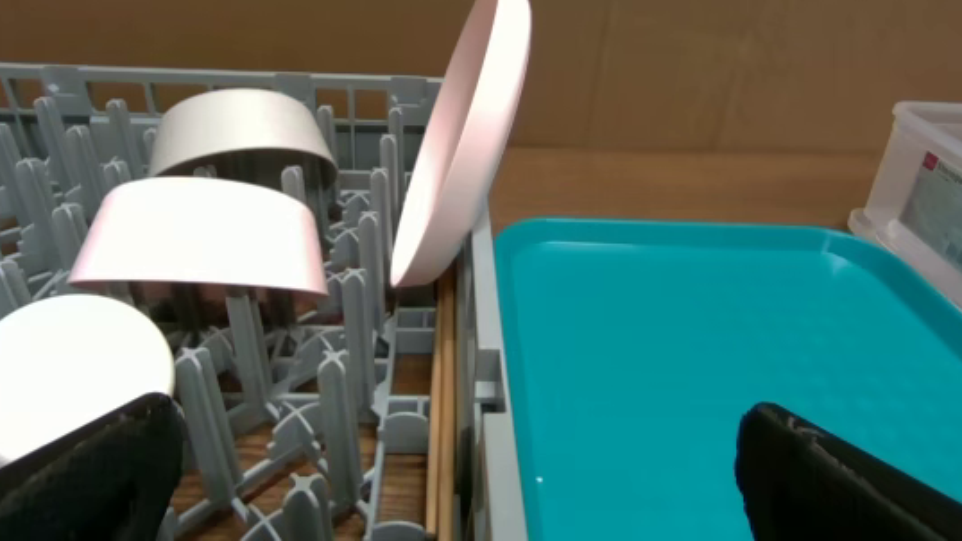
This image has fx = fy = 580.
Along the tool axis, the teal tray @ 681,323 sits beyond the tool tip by 0.237 m.
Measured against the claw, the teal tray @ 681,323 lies right.
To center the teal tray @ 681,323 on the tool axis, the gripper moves 0.142 m right and 0.152 m down.
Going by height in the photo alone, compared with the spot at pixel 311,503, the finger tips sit higher.
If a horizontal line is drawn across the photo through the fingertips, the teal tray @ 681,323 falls above it.
